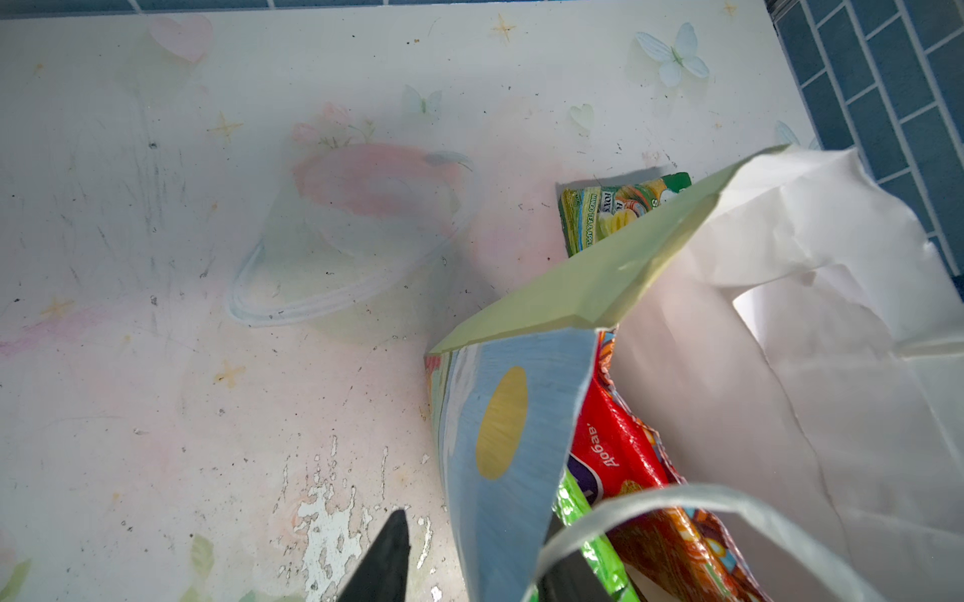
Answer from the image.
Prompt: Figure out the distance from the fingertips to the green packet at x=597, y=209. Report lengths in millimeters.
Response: 334 mm.

